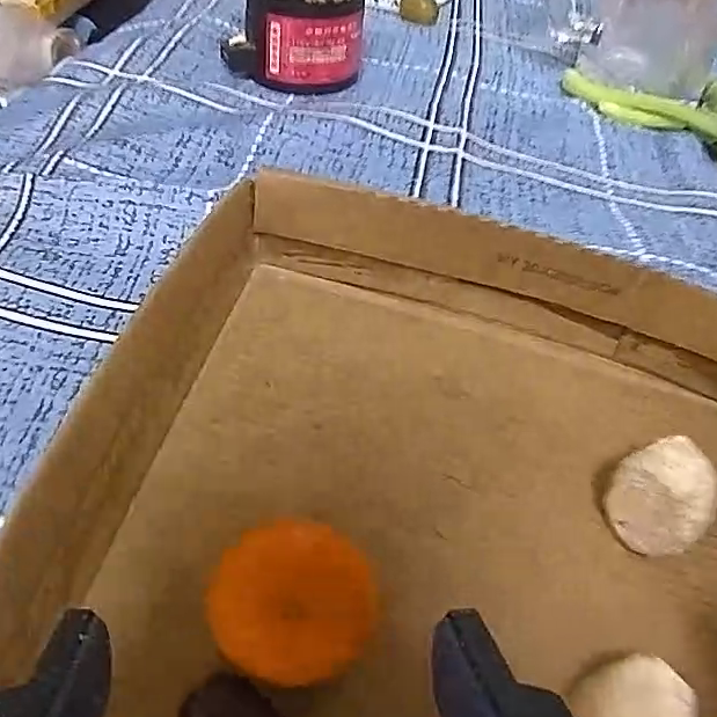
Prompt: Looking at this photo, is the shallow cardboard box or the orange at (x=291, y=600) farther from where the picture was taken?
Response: The shallow cardboard box

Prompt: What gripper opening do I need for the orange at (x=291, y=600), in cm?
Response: Approximately 3.5 cm

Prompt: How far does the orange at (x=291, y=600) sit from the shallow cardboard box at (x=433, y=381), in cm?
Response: Approximately 9.9 cm

